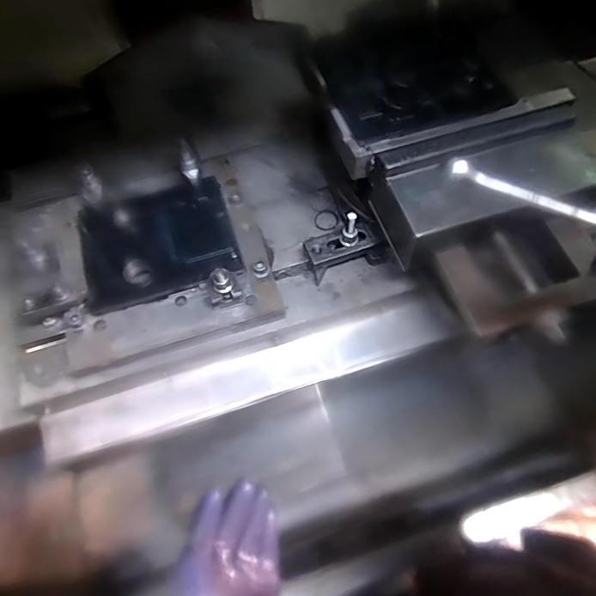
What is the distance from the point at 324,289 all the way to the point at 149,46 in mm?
1203

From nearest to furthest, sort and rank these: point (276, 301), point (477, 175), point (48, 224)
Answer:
point (477, 175) → point (276, 301) → point (48, 224)

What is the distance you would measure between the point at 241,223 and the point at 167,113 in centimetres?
101.3

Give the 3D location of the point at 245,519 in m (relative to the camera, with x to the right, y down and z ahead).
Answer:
(-0.049, 0.207, 0.448)

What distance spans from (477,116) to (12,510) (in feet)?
4.630

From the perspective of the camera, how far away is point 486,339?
652 millimetres

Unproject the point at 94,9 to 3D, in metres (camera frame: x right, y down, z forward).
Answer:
(-0.596, -0.844, 1.400)

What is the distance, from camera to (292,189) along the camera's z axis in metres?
0.912

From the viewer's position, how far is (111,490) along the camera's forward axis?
125.3 centimetres

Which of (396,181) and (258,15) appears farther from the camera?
(258,15)

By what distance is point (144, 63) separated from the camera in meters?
1.553

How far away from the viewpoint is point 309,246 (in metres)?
0.795

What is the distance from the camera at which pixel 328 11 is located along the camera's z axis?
1.576 metres

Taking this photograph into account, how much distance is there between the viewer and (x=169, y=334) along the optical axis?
2.502 ft

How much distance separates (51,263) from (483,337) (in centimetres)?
68.6

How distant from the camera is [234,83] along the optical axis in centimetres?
168.6

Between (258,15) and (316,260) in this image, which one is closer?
(316,260)

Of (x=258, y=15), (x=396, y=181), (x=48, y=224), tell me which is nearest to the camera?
(x=396, y=181)

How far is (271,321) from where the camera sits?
77.4cm

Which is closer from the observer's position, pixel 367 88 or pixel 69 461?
pixel 367 88

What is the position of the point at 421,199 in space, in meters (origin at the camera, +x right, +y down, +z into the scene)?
(0.172, -0.137, 0.669)

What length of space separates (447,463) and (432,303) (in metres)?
0.419

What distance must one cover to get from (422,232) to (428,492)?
2.087 feet
